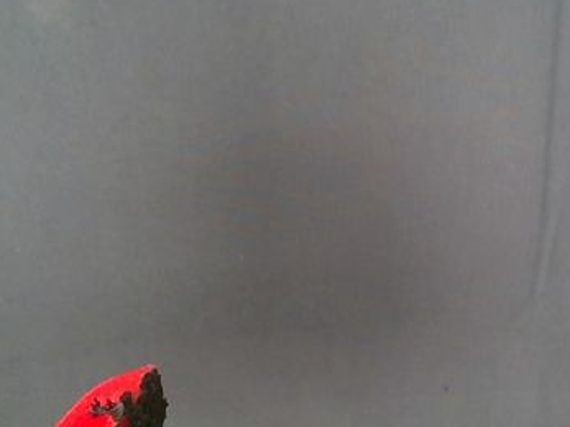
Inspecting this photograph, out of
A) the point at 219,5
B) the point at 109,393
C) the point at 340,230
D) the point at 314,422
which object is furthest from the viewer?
the point at 314,422

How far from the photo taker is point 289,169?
0.238 metres

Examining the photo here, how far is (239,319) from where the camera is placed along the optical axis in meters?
0.259

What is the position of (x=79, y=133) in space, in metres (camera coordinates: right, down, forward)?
(-0.072, -0.028, 0.238)

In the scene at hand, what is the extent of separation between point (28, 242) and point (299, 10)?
133 millimetres

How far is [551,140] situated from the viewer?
231 mm

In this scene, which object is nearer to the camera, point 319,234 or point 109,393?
point 109,393

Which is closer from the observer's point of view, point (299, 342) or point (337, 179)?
point (337, 179)

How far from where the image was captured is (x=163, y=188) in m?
0.243

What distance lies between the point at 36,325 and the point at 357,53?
0.164 meters

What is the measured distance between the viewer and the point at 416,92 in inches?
8.96

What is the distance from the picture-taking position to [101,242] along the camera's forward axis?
25.1cm

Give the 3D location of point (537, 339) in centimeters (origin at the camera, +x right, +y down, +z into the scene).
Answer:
(10.6, 5.2, 25.7)

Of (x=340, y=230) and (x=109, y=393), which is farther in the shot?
(x=340, y=230)

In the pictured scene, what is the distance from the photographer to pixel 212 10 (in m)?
0.222

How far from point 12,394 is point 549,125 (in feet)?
0.790

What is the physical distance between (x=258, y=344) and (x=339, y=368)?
3.5 cm

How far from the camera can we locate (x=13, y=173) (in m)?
0.244

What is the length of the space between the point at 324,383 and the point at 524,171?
0.119 m

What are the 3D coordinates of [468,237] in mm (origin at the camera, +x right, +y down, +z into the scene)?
(72, 9, 244)

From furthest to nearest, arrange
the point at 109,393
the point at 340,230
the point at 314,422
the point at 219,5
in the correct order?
the point at 314,422, the point at 340,230, the point at 219,5, the point at 109,393

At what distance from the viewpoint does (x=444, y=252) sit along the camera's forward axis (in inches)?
9.71

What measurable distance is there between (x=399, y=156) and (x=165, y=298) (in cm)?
10.7
